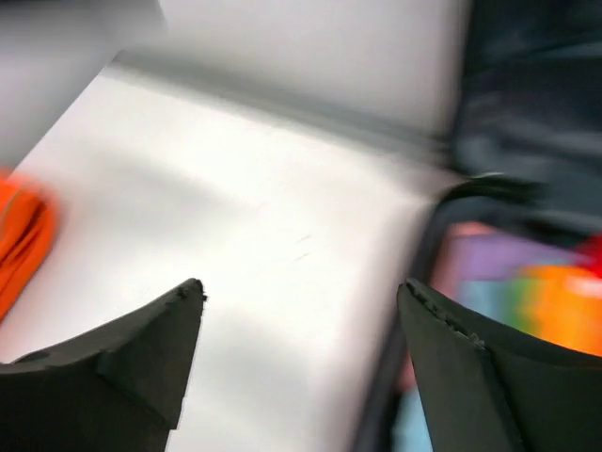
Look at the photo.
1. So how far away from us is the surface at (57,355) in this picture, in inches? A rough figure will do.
3 in
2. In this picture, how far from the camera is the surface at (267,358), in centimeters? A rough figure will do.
47 cm
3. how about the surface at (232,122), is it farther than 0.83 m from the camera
nope
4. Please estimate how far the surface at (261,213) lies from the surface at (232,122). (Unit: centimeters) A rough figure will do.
19 cm
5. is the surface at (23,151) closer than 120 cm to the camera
yep
